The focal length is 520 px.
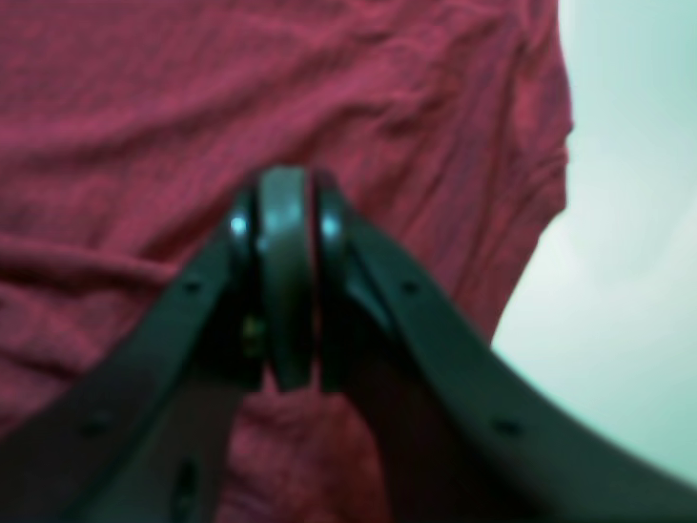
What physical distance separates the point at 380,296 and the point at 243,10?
0.503ft

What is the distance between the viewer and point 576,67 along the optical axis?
0.27 m

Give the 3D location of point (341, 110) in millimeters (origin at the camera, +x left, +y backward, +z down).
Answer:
(3, -203, -59)

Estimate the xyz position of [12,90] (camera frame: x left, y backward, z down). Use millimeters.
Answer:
(104, -152, -53)

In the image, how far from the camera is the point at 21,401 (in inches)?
5.50

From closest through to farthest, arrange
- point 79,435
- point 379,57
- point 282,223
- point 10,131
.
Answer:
1. point 79,435
2. point 282,223
3. point 10,131
4. point 379,57

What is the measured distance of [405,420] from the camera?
0.08m

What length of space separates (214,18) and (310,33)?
3.8 cm

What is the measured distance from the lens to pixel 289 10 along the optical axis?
0.657 ft

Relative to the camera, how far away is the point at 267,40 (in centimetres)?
19.4

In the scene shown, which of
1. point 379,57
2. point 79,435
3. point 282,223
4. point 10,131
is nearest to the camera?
point 79,435

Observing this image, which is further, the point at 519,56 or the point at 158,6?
the point at 519,56

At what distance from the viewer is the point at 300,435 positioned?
0.17 m

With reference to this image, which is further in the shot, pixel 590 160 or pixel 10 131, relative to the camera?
pixel 590 160

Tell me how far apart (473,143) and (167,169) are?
0.427 feet

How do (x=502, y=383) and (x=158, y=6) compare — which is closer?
(x=502, y=383)

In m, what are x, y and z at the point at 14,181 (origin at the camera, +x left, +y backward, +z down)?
(0.100, -0.148, -0.024)

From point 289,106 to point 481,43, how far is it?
0.10 m

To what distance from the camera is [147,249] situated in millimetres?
163

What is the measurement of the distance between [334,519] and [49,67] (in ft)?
0.57

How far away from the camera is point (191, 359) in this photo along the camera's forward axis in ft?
0.23

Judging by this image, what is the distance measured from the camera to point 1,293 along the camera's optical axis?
0.14 m
